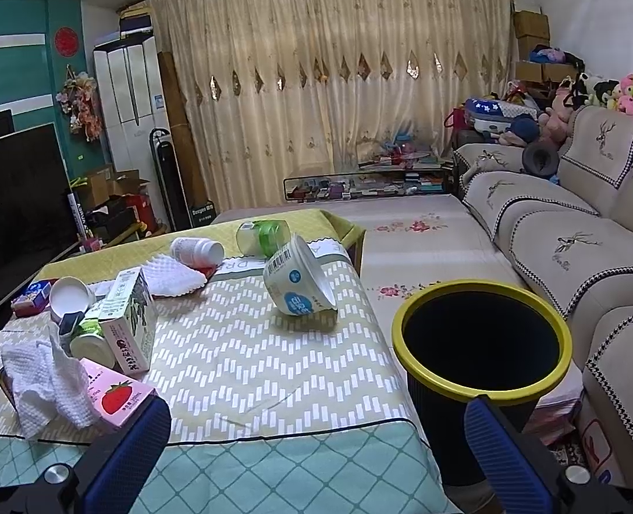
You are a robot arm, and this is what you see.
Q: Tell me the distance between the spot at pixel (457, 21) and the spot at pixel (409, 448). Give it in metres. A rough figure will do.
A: 3.14 m
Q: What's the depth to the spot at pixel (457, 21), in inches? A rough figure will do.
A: 90 in
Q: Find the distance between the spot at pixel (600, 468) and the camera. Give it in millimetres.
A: 609 mm
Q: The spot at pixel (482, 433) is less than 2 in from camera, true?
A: no
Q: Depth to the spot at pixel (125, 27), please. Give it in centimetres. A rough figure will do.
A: 211 cm
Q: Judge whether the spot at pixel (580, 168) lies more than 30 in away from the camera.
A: yes
